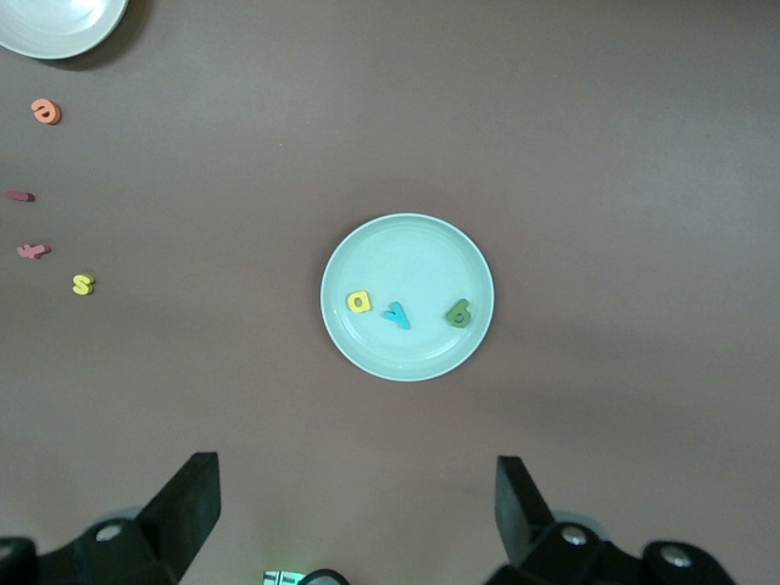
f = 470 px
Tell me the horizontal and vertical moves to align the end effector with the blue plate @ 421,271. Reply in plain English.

Centering the claw on the blue plate @ 421,271 means moving it 4.7 cm to the right and 4.1 cm up.

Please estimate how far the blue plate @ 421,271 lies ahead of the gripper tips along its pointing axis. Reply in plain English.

Ignoring sideways offset, the blue plate @ 421,271 is ahead of the fingertips along the approach axis by 39.5 cm.

